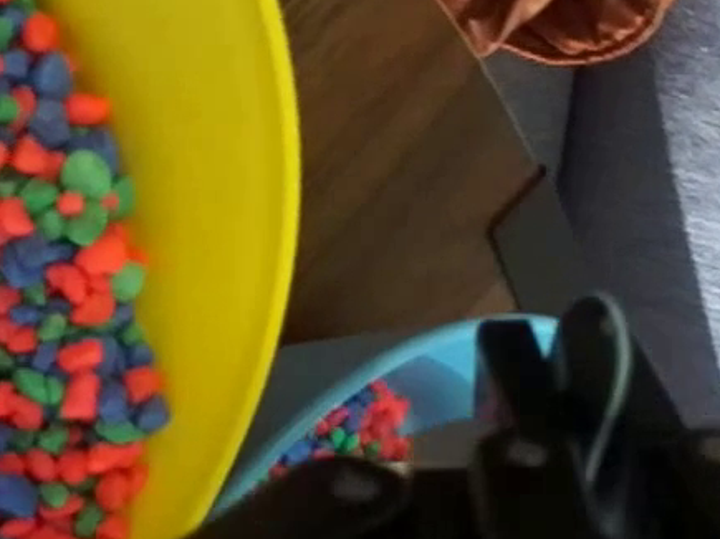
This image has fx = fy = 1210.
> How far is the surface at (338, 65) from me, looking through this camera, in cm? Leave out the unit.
27.7
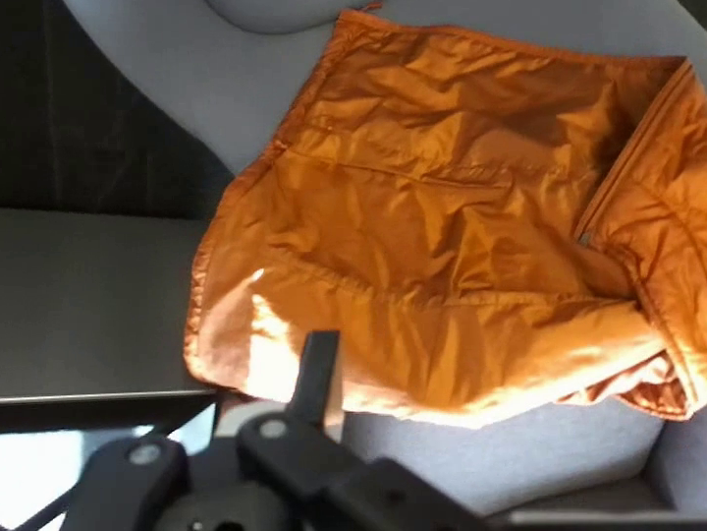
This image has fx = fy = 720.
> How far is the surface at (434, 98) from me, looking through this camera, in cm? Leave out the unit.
80.8
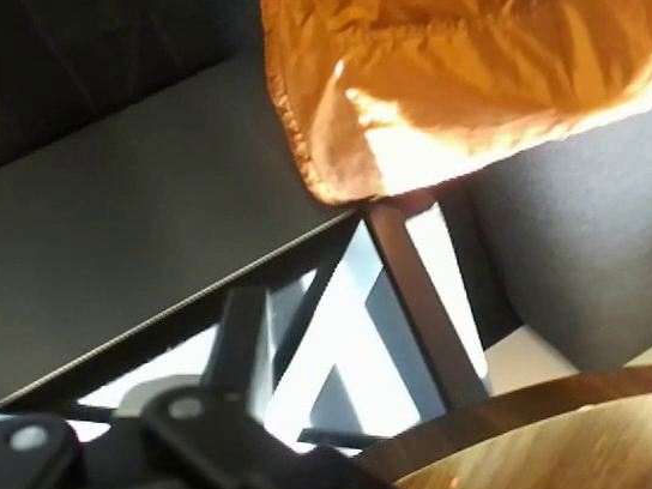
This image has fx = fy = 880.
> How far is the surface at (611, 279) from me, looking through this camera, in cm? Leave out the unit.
142.8
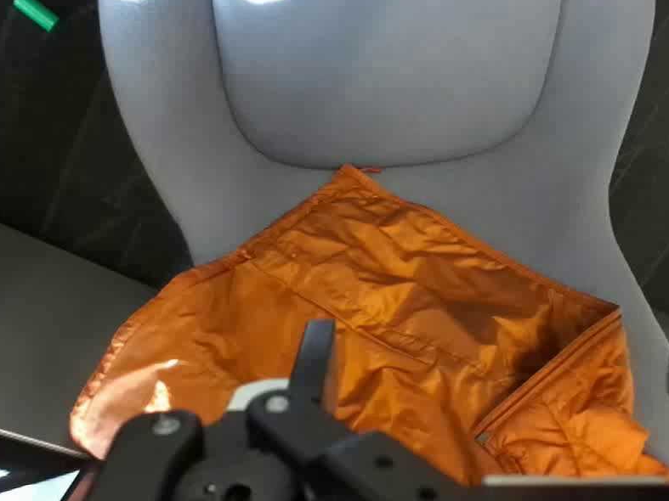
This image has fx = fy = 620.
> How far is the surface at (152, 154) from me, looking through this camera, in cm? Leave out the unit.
75.8
